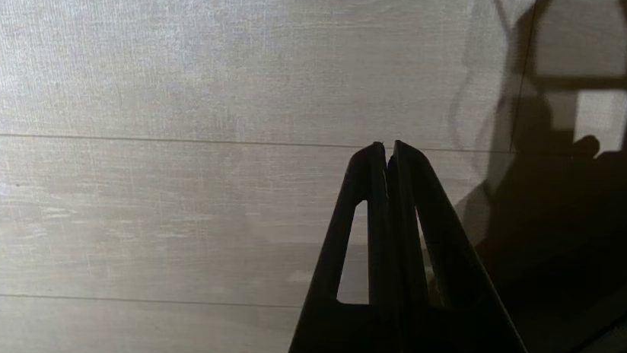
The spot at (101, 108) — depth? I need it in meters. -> 0.493 meters
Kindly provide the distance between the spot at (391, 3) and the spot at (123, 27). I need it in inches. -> 9.5 inches
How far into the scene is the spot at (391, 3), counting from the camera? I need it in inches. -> 17.0 inches
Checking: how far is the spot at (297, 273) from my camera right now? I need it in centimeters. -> 55.2 centimeters
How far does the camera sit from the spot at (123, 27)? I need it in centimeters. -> 45.9 centimeters
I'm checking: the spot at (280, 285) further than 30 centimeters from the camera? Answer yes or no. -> Yes
